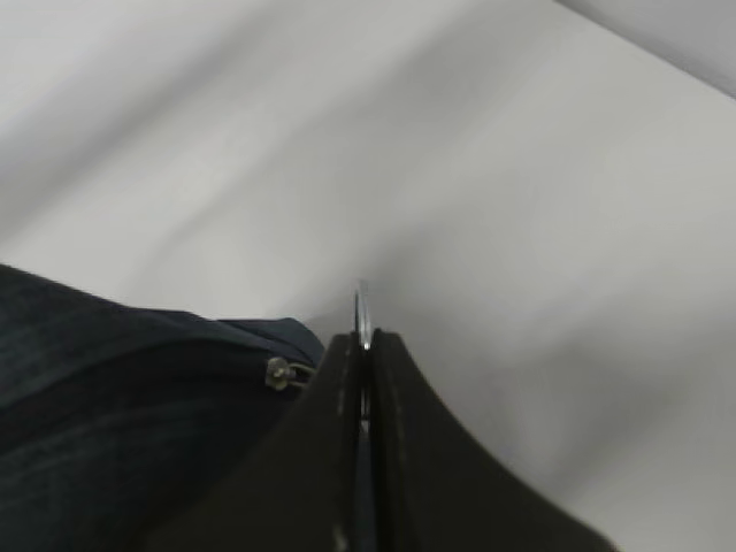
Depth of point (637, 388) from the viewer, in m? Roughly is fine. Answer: 0.21 m
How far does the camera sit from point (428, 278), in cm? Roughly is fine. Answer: 26 cm
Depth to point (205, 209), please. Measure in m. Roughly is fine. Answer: 0.34 m
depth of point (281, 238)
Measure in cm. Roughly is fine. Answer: 31 cm
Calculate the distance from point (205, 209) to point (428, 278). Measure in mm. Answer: 150 mm
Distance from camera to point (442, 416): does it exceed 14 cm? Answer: no
